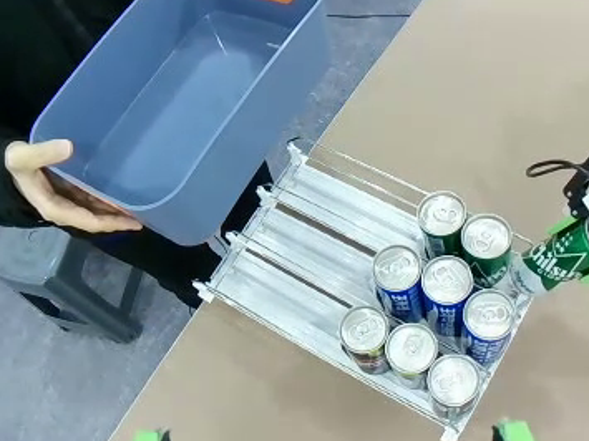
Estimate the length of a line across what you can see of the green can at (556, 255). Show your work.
Physical span ~ 4.9 cm
Endpoints: (546, 238), (571, 280)
Span in the image = sqrt((571 - 546)**2 + (280 - 238)**2) = 49 px
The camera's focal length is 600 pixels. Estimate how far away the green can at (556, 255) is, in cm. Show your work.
Depth = focal length * physical span / span in the image = 600 * 4.9 / 49 = 60.0 cm
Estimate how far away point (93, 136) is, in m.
0.581
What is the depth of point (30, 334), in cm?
182.9
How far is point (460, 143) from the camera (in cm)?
80.0
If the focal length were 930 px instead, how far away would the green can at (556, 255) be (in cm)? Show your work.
Depth = focal length * physical span / span in the image = 930 * 4.9 / 49 = 93.0 cm
